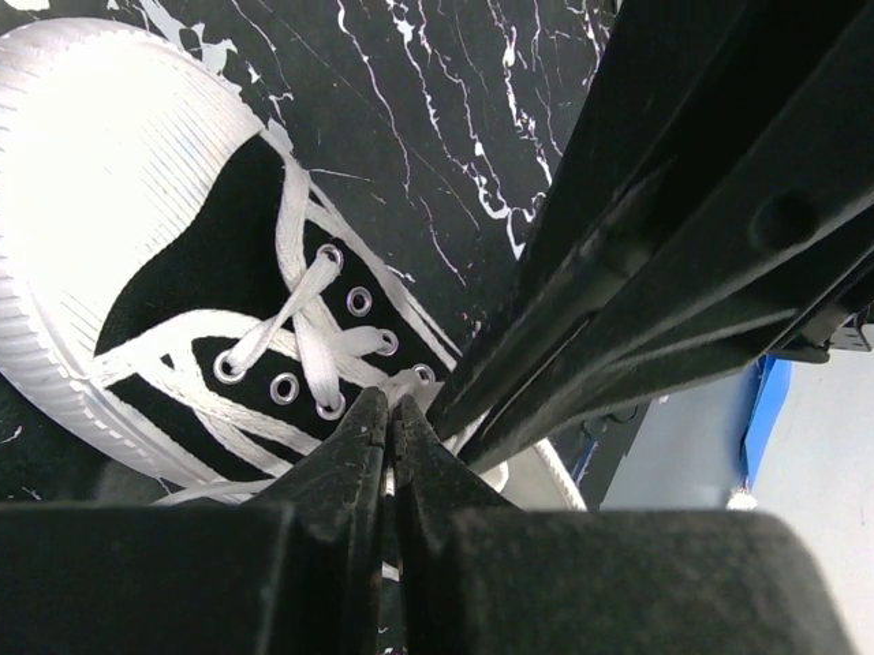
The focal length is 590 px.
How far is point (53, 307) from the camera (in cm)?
12.6
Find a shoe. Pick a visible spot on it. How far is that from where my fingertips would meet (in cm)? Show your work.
Where the fingertips would meet: pixel (388, 403), depth ~ 14.9 cm
Shoe: pixel (176, 299), depth ~ 14.4 cm
Ahead = object depth - fingertip depth = 14.4 - 14.9 = -0.5 cm
Right of the fingertips ~ -5.2 cm
Down from the fingertips ~ -2.6 cm
Straight-line distance = sqrt(ahead**2 + right**2 + down**2) = sqrt((-0.5)**2 + (-5.2)**2 + (-2.6)**2) = 5.8 cm
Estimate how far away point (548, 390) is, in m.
0.12
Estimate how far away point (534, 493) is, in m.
0.24
